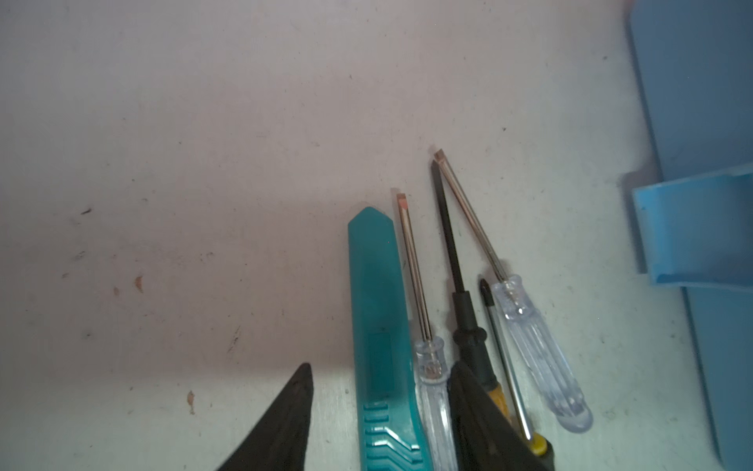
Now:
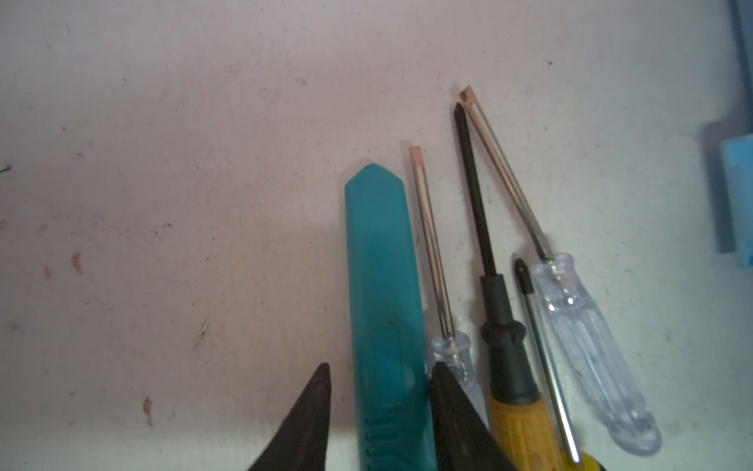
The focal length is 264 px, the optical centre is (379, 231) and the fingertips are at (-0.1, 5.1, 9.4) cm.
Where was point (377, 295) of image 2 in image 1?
[372, 308]
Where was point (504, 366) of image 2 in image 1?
[470, 362]
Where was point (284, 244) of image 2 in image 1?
[301, 268]
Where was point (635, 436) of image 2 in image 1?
[572, 416]
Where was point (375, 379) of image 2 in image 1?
[371, 374]
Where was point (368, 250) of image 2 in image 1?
[366, 272]
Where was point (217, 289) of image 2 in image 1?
[248, 303]
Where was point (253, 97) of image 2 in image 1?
[278, 155]
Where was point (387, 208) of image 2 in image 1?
[380, 240]
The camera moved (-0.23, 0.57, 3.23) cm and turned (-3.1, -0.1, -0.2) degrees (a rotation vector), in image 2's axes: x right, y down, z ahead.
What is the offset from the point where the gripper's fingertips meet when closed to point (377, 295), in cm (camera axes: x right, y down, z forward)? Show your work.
Match in image 1: (372, 308)
Lens distortion: small
Without the rotation = (372, 308) rotated by (3.1, 0.1, 0.2) degrees = (372, 293)
Shift in x = 372 - 377 = -5 px, too small to triangulate
Estimated depth ≈ 9.8 cm
Right of the camera ≈ -0.1 cm
Down from the camera ≈ 2.2 cm
From the fingertips = (right, down, depth) - fingertips = (-0.1, 2.2, 9.8) - (-0.1, 5.1, 9.4) = (0.0, -2.9, 0.4) cm
Would the fingertips close on that exact spot? no
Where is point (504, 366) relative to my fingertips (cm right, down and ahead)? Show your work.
Match in image 1: (470, 362)
Lens distortion: small
Without the rotation = (470, 362) rotated by (3.1, 0.1, 0.2) degrees = (468, 345)
Shift in x = 468 - 504 = -36 px
Pixels from centre = 468 - 379 = 89 px
Depth = (focal length * move right - pixels from centre * move ahead) / shift = (264 * (-0.23) - 89 * 3.23) / (-36) = (-60.72 - 287.47) / (-36) = -348.19 / (-36) = 9.7 cm
Right of the camera ≈ 4.6 cm
Down from the camera ≈ 4.6 cm
From the fingertips = (right, down, depth) - fingertips = (4.6, 4.6, 9.7) - (-0.1, 5.1, 9.4) = (4.7, -0.5, 0.3) cm
Would the fingertips close on that exact spot? maybe
